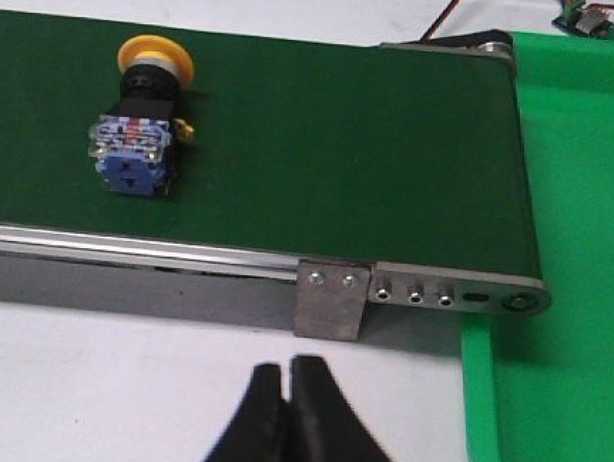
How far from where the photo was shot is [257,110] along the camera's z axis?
352mm

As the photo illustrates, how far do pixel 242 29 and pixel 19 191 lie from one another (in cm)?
21.5

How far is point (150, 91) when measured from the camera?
0.33 meters

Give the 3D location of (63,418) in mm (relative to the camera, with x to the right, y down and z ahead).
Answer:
(-118, 90, 337)

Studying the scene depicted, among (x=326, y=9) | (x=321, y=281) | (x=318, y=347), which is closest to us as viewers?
(x=321, y=281)

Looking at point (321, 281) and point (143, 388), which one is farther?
point (143, 388)

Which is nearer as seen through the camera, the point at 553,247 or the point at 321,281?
the point at 321,281

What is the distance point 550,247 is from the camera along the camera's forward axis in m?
0.39

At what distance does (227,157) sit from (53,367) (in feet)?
0.45

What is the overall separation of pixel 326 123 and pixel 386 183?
0.151ft

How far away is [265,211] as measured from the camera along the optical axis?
12.61 inches

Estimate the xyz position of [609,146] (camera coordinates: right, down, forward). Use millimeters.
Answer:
(183, -52, 429)

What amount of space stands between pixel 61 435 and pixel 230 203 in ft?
0.45

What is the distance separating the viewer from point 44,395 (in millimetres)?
344

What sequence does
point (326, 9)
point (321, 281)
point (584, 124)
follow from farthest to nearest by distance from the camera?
point (326, 9)
point (584, 124)
point (321, 281)

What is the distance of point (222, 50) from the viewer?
0.37 m

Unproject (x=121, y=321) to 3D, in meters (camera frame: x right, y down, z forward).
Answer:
(-0.098, 0.048, 0.369)

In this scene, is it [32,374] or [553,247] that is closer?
[32,374]

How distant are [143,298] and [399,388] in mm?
139

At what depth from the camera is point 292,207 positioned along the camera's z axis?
32.2cm

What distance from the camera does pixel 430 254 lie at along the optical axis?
1.020 ft

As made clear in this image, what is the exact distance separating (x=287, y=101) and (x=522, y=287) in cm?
14.7

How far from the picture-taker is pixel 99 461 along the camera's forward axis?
326 mm
